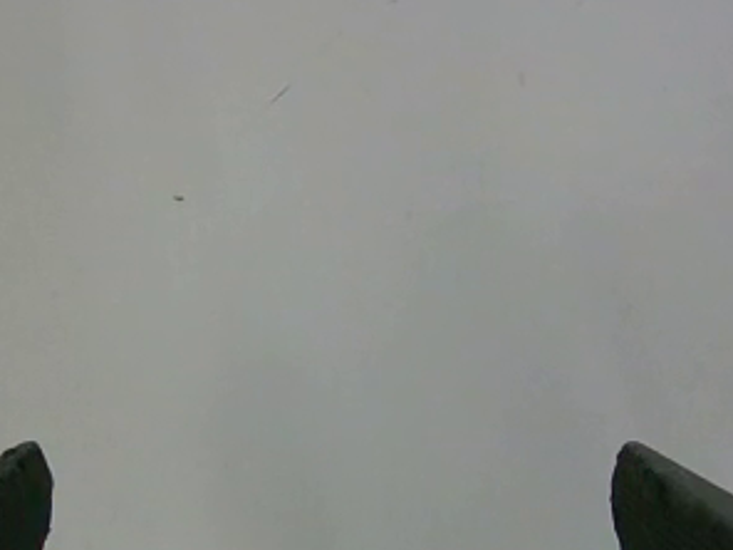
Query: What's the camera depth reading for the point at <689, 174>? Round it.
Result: 15 inches
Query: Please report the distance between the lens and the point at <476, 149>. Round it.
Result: 16 inches
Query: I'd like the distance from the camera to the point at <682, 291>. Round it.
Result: 14 inches
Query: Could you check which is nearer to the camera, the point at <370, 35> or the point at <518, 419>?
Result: The point at <518, 419>
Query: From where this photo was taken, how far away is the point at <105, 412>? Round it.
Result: 16 inches
